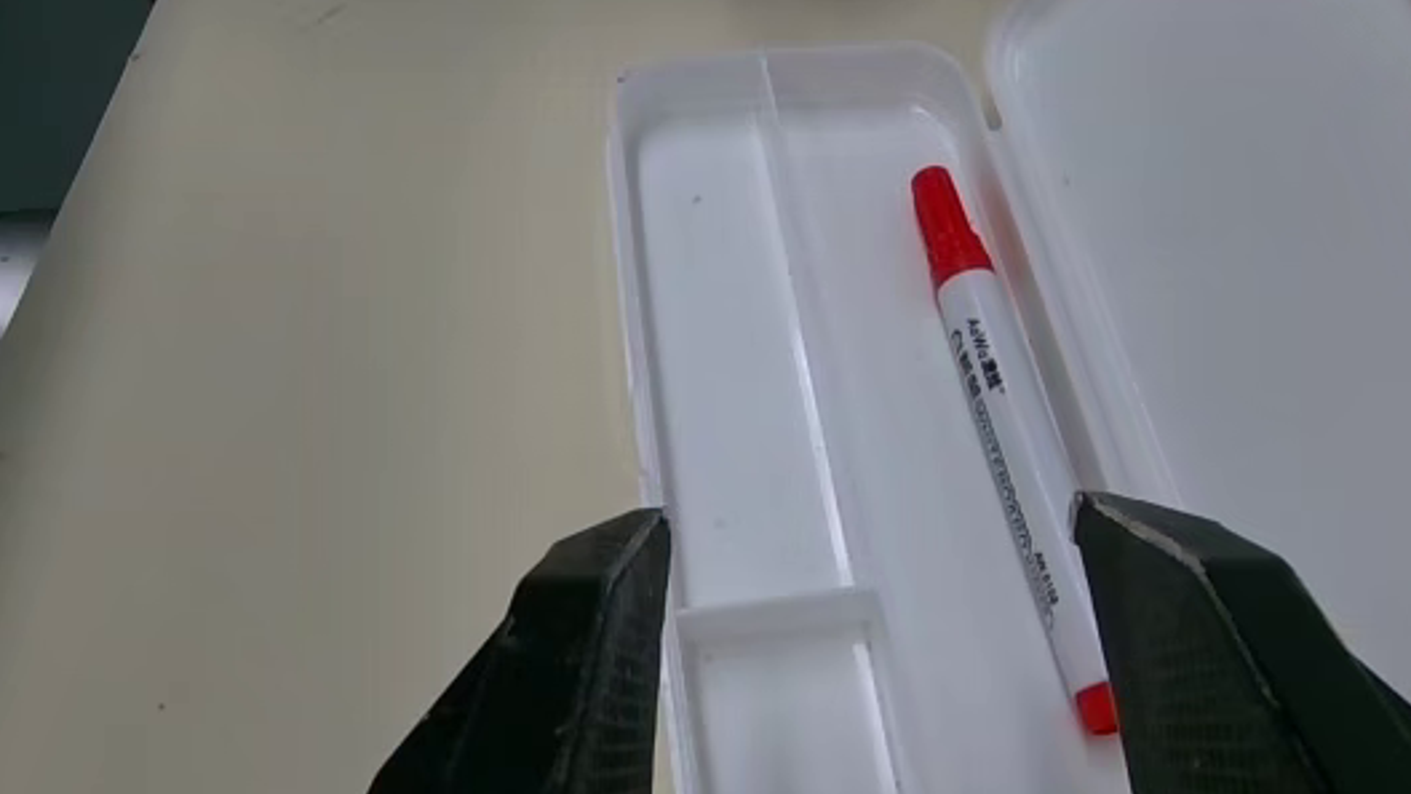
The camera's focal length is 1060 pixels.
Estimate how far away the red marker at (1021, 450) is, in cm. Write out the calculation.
Real size ≈ 1.5 cm
Edges: (986, 462), (1057, 438)
Size in pixels = sqrt((1057 - 986)^2 + (462 - 438)^2) = 75 px
Depth = focal length * real size / size in pixels = 1060 * 1.5 / 75 = 21.2 cm
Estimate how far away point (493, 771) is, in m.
0.065
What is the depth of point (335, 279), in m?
0.227
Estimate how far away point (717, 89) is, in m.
0.254
